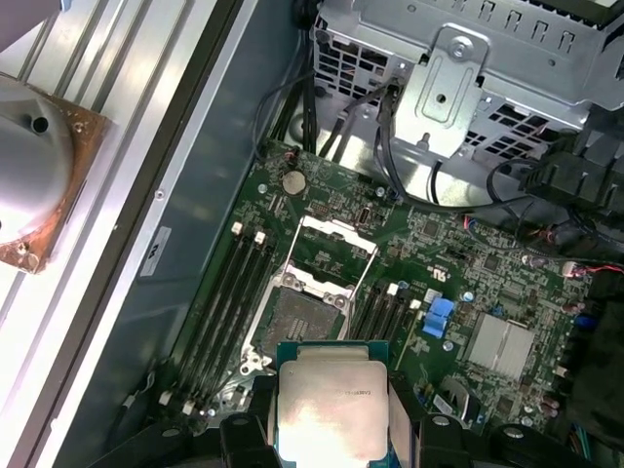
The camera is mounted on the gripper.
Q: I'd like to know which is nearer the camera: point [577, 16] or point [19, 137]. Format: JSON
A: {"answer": "point [577, 16]"}
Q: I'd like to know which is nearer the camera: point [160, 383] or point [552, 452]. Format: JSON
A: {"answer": "point [552, 452]"}
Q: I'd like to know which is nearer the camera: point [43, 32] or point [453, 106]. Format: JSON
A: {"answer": "point [453, 106]"}
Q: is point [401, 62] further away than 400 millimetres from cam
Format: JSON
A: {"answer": false}
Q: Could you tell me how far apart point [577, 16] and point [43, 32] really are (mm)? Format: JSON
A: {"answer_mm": 452}
